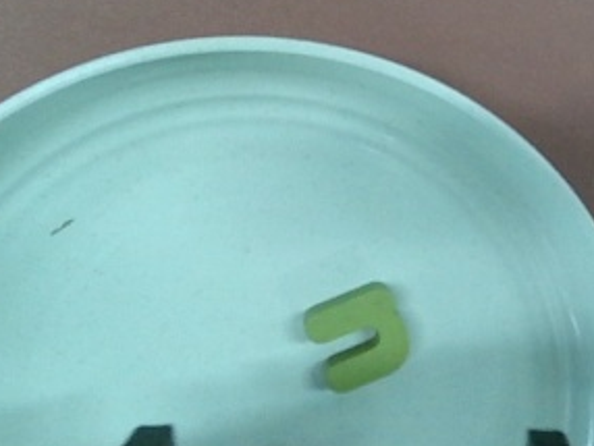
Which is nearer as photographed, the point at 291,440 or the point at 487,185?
the point at 487,185

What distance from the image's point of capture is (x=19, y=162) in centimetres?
19.7

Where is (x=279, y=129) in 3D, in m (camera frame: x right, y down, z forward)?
(-0.004, -0.023, 0.200)

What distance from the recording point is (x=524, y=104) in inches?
8.14

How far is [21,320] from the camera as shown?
8.33 inches

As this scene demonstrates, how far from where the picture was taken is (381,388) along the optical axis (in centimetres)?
21.7

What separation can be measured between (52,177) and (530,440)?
0.126 m

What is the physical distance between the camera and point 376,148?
20.0 centimetres

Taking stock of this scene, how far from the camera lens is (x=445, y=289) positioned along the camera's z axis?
0.211 m

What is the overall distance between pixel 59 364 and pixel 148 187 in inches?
2.00

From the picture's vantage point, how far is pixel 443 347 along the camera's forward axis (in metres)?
0.214

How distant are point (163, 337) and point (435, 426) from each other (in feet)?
0.250

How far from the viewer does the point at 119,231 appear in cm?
20.9

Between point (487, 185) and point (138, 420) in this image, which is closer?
point (487, 185)

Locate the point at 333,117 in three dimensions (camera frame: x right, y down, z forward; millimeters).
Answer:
(9, -26, 197)

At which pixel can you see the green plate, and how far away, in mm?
(9, 276), 209 mm

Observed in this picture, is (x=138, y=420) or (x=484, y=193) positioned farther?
(x=138, y=420)
